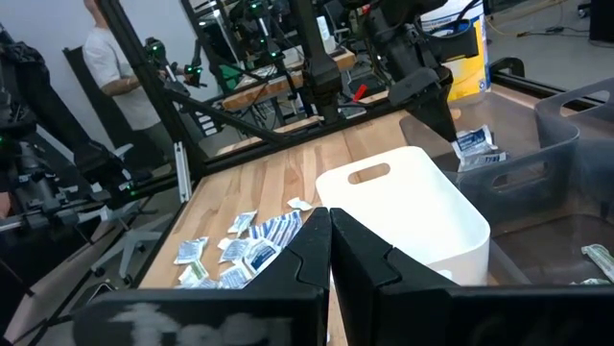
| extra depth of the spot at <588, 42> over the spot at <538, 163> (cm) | 276.2 |
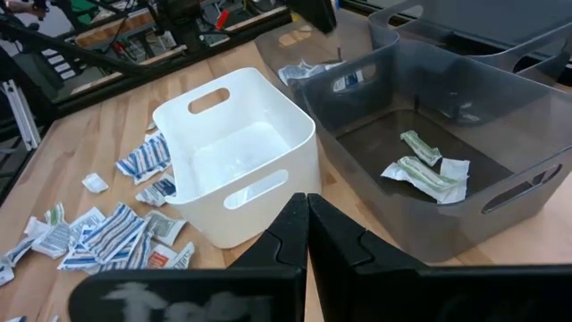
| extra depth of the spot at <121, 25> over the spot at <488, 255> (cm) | 130.4 |
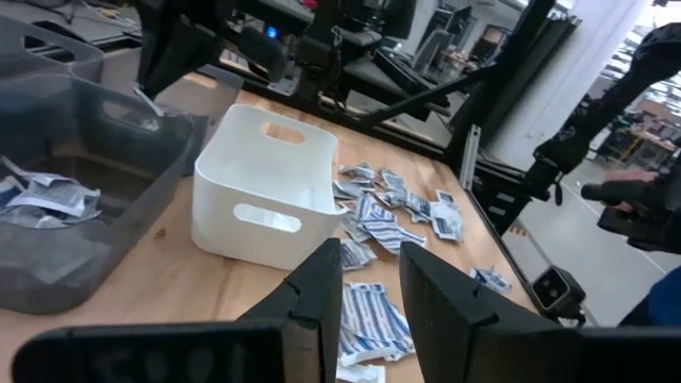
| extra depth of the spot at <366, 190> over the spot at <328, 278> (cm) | 41.2 |
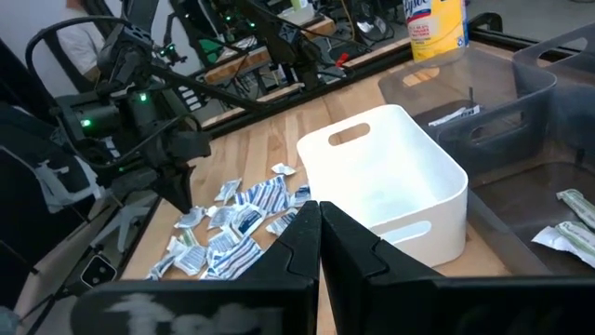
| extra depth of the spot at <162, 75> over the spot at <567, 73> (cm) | 35.5 |
